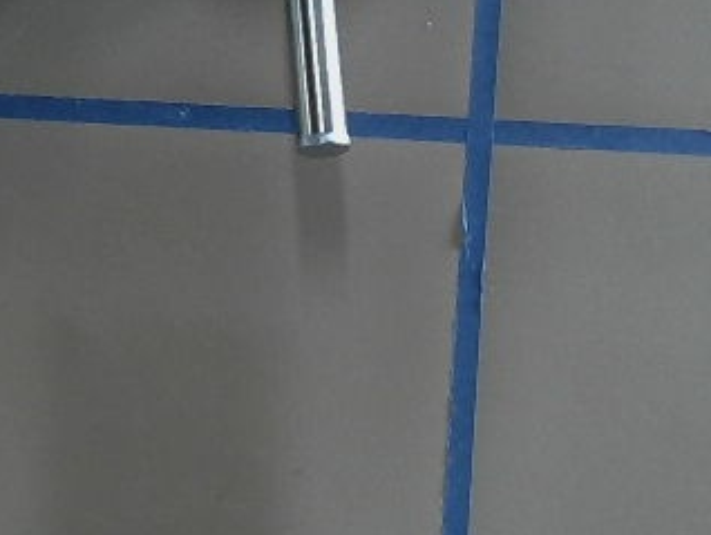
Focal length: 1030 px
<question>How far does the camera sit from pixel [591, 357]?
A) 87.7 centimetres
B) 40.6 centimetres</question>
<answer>B) 40.6 centimetres</answer>
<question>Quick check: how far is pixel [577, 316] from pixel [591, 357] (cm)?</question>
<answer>1.6 centimetres</answer>
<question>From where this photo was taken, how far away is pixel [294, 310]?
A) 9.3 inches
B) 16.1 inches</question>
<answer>B) 16.1 inches</answer>
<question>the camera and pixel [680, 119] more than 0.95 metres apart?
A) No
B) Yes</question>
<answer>A) No</answer>
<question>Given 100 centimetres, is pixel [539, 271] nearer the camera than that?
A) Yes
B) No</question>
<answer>A) Yes</answer>
